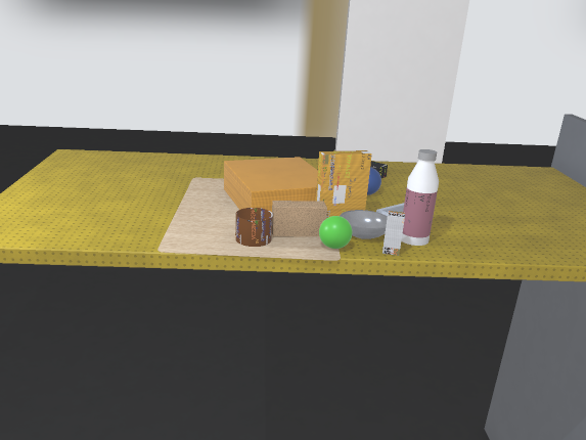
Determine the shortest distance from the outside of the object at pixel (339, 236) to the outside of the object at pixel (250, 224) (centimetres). 8 centimetres
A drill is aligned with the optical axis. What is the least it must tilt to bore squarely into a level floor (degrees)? 68°
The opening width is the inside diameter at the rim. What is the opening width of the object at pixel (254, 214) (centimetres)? 6 centimetres
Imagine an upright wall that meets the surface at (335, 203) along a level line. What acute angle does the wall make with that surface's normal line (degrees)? 90°
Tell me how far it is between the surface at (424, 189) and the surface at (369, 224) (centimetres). 14 centimetres
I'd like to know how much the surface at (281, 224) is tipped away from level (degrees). 90°
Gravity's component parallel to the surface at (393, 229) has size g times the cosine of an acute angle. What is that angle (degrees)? 0°
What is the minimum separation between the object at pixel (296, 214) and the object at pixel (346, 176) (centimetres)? 2 centimetres
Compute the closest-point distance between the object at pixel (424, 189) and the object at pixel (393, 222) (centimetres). 3 centimetres
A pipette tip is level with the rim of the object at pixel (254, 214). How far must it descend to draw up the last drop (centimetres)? 4 centimetres
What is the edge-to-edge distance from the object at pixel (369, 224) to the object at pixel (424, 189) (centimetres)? 2 centimetres
